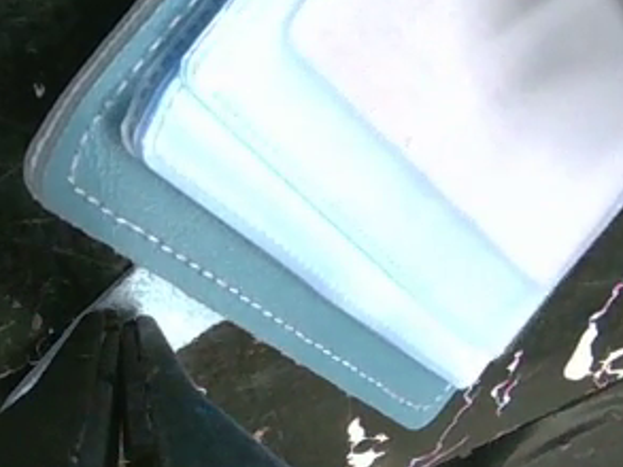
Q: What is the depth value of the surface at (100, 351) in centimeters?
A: 12.0 centimetres
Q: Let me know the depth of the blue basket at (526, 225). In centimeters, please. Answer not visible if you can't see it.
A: not visible
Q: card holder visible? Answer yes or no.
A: yes
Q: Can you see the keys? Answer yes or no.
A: no
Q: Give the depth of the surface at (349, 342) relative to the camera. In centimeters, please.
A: 14.9 centimetres
